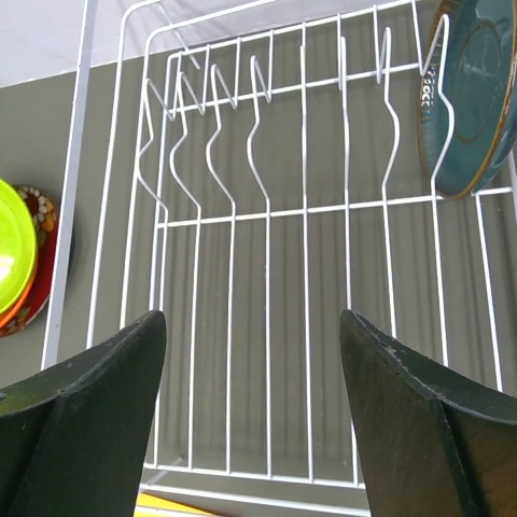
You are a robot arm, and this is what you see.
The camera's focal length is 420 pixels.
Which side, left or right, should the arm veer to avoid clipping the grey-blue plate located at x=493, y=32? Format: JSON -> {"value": "left"}
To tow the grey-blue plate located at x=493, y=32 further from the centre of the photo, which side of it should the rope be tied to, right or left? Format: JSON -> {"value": "right"}
